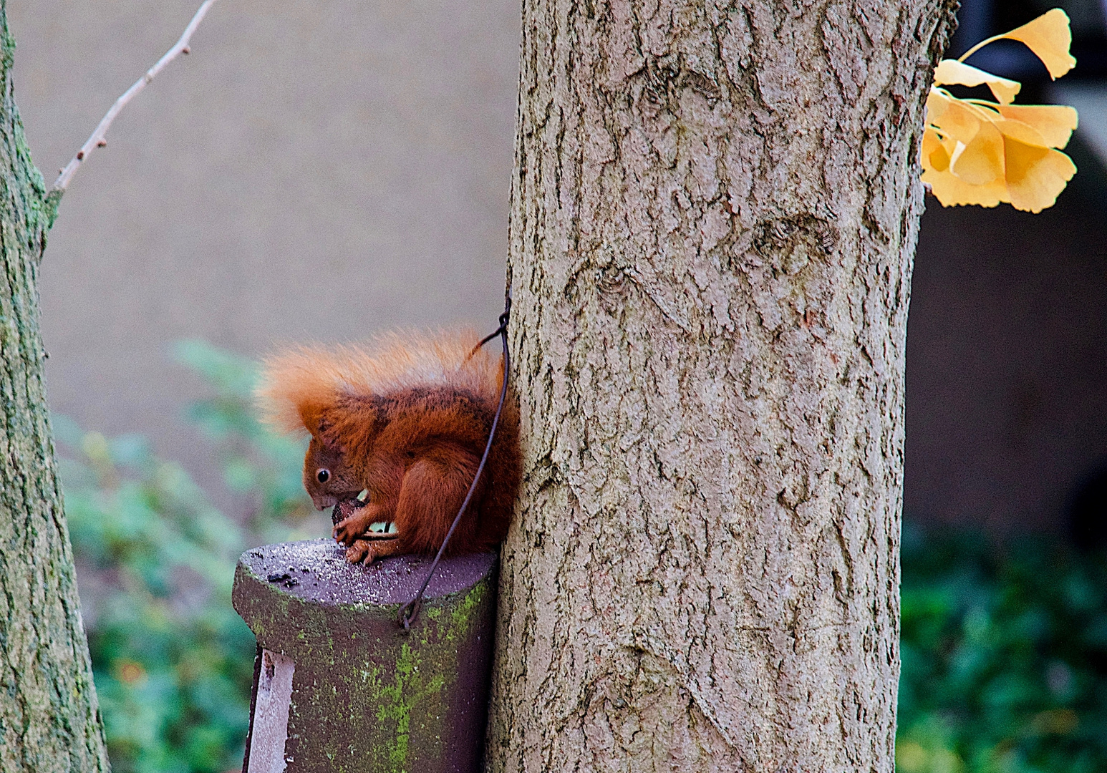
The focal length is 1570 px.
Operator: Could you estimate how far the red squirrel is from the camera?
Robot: 94.9 centimetres
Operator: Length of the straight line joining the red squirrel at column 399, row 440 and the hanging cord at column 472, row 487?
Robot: 6.0 centimetres
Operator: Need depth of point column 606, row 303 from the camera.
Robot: 89.3 centimetres
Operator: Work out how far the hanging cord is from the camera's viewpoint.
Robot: 92.1 centimetres
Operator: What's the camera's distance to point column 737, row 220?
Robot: 87.1 centimetres
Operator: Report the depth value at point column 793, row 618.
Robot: 87.9 centimetres
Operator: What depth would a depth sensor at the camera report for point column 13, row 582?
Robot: 92.8 centimetres
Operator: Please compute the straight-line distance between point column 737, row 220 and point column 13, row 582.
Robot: 47.5 centimetres
